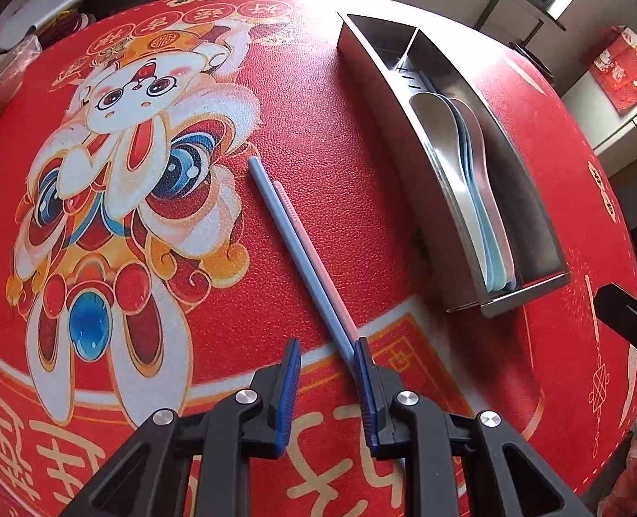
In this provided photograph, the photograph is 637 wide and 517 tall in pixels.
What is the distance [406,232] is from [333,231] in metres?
0.044

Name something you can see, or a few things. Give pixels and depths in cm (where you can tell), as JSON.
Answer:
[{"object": "steel tray", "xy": [423, 123]}, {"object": "red tablecloth", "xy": [359, 190], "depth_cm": 16.4}]

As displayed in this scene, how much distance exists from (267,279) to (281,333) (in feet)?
0.092

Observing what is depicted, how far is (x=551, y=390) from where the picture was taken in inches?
5.58

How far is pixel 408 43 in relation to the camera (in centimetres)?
22.4

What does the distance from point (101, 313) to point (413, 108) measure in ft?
0.762

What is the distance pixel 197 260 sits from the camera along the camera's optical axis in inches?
5.29

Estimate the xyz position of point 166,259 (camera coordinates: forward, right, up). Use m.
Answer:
(0.132, -0.080, 0.001)

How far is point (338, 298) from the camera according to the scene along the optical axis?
13.9 cm

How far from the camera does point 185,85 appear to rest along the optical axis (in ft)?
0.575

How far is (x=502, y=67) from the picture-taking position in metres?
0.309

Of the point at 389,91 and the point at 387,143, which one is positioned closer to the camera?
the point at 389,91

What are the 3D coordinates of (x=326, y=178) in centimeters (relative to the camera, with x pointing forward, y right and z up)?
(16.2, 0.4, 4.8)

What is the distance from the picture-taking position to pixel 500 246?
148 mm

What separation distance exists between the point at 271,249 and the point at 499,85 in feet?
1.290

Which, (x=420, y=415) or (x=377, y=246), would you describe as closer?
(x=420, y=415)

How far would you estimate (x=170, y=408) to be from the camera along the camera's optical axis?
4.26 inches

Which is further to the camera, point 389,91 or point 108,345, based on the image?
point 389,91
